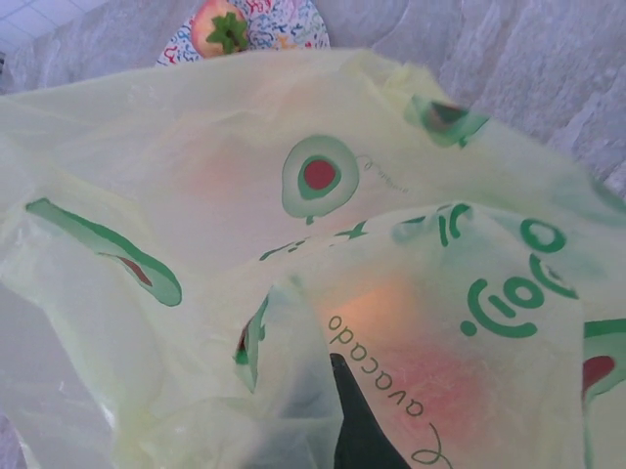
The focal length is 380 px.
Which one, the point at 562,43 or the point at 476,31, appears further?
the point at 476,31

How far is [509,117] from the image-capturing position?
273mm

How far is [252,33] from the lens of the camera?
402 mm

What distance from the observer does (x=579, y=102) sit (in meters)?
0.26

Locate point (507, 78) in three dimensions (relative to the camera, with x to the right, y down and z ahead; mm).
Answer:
(140, -115, 279)

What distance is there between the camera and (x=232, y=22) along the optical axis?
1.198 feet

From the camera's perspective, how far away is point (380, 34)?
13.24 inches

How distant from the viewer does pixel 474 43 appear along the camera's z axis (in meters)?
0.30

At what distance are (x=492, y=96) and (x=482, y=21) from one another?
6.5 centimetres

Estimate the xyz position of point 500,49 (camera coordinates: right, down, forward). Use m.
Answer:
(0.138, -0.140, 0.286)

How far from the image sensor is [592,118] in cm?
24.9

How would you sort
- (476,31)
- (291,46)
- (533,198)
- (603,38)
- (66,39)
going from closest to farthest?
(533,198), (603,38), (476,31), (291,46), (66,39)

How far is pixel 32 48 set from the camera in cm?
65.3

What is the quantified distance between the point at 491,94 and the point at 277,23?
0.751ft

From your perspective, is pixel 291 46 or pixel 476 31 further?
pixel 291 46

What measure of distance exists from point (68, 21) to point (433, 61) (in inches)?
24.24

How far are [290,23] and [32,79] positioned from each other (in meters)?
0.52
